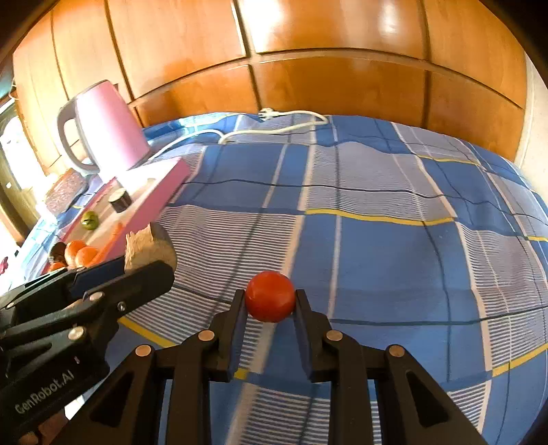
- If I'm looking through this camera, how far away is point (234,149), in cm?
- About 29.9 cm
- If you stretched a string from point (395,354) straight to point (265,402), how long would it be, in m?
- About 0.079 m
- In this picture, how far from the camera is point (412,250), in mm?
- About 150 mm
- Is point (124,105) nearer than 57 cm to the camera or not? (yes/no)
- Yes
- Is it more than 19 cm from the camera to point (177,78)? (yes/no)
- Yes
